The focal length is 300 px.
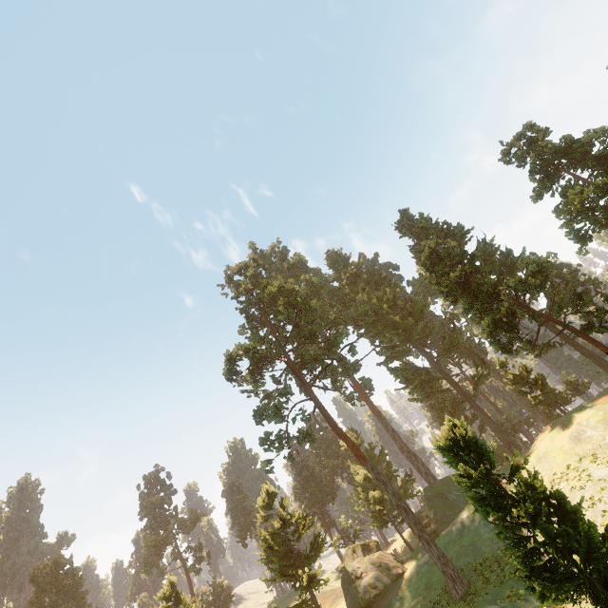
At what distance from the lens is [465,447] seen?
12.7 meters

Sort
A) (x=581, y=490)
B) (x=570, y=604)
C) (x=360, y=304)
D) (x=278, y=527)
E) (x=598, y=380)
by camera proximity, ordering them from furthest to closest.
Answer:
(x=598, y=380) → (x=360, y=304) → (x=278, y=527) → (x=581, y=490) → (x=570, y=604)

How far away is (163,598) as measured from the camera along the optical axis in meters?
36.3

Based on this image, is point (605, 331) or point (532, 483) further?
point (605, 331)

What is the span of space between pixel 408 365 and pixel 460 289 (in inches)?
967

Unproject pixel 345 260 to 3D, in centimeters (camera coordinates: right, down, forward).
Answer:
(901, -942, 6625)

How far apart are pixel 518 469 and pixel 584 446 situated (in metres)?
25.5

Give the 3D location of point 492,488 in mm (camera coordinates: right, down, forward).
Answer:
(8069, 7906, 13008)

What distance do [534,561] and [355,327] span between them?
1919 inches

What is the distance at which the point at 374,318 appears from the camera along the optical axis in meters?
54.8

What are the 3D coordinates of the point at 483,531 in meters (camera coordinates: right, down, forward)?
(17.92, 22.77, 30.42)

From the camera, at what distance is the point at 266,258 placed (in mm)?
68062

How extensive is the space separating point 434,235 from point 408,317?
14.8m

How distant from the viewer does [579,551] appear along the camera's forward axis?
1017 cm

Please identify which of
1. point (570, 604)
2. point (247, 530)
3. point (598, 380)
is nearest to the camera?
point (570, 604)

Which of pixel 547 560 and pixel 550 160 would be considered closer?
pixel 547 560

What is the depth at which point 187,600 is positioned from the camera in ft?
118

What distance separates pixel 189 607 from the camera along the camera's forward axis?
3597 centimetres

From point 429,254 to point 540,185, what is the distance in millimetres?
11027

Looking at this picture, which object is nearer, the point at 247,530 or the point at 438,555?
the point at 438,555

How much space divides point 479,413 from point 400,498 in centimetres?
2402

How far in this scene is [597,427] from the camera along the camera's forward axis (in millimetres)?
29078

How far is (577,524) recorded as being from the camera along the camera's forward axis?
11.0 meters
